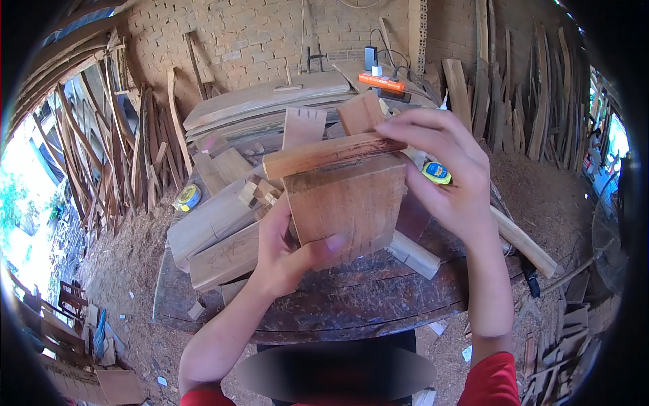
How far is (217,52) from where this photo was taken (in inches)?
55.01

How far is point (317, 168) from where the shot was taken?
16.5 cm

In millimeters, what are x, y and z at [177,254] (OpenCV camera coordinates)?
(-264, 94, 312)

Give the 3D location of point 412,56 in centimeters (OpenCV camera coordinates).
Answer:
(91.2, -144.1, 151.4)

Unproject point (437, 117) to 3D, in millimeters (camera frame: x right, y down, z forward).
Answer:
(93, -68, 135)

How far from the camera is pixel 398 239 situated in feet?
1.031

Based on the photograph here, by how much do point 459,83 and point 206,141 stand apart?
98.03 inches

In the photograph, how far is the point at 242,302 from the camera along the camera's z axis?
8.39 inches

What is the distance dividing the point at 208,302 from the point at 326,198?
0.990 ft

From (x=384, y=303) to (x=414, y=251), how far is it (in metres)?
0.094

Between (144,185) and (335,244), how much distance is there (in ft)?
7.330

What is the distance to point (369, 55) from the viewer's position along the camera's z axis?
78.4cm

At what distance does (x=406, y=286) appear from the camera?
293 mm

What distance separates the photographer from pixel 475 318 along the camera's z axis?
220 millimetres

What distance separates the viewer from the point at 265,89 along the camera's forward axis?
80.1 centimetres

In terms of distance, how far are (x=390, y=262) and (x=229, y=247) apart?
0.845 ft

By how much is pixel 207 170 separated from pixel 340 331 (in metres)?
0.452

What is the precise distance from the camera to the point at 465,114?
65.85 inches
